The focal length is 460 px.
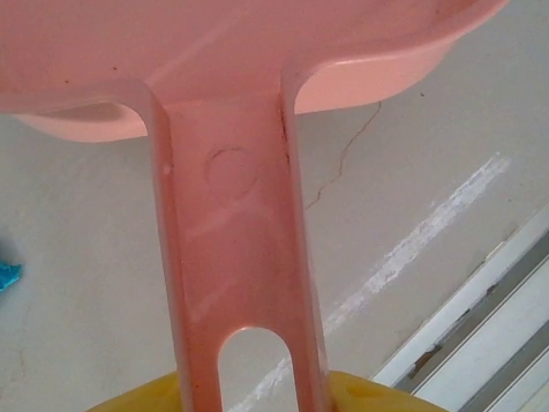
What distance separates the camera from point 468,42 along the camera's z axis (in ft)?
0.637

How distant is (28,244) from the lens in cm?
17.5

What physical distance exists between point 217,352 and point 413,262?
0.133 meters

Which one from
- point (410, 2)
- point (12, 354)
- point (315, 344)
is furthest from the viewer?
point (12, 354)

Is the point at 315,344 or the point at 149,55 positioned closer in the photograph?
the point at 315,344

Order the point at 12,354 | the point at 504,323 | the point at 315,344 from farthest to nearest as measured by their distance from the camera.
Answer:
1. the point at 504,323
2. the point at 12,354
3. the point at 315,344

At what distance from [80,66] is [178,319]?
0.079 metres

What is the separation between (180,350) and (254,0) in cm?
9.2

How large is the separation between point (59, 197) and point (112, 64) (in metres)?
0.080

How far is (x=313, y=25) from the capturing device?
0.120 meters

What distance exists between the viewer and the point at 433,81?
0.631 ft

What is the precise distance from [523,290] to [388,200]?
2.86 inches

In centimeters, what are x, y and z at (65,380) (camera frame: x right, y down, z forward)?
(-8.5, 7.0, 17.6)

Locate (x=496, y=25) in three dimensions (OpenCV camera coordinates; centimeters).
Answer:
(9.3, -7.5, 19.5)

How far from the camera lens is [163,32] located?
120 mm

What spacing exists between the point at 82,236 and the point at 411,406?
0.480ft

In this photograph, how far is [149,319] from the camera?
0.180 metres

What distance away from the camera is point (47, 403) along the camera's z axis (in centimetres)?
17.5

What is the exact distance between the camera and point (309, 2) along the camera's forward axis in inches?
4.76

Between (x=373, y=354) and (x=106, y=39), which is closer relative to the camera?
(x=106, y=39)

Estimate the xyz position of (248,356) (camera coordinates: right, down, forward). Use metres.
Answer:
(-0.011, 0.062, 0.184)

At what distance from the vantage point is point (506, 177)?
19.6 centimetres

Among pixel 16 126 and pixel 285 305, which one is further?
pixel 16 126
